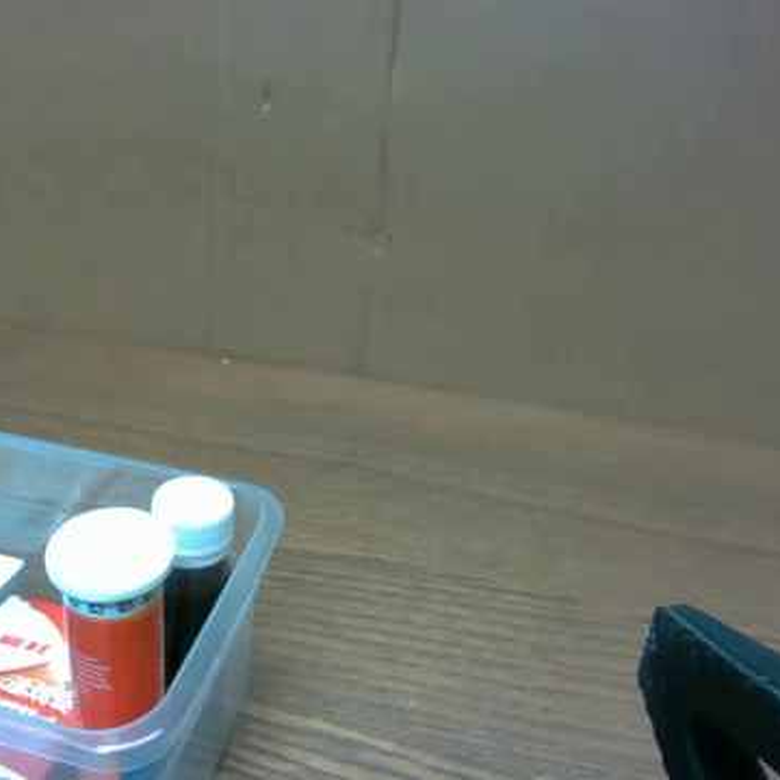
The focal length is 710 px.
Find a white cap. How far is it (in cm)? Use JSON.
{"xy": [191, 501], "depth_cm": 25.3}
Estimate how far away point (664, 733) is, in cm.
9.0
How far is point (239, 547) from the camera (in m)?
0.27
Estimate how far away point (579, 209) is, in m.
0.54
